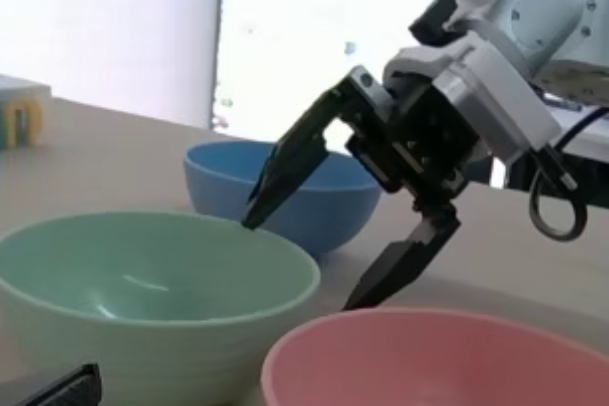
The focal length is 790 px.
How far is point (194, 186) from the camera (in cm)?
47.0
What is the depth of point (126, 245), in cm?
39.2
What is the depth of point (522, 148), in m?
0.341
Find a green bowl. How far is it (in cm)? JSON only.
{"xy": [174, 301], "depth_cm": 39.3}
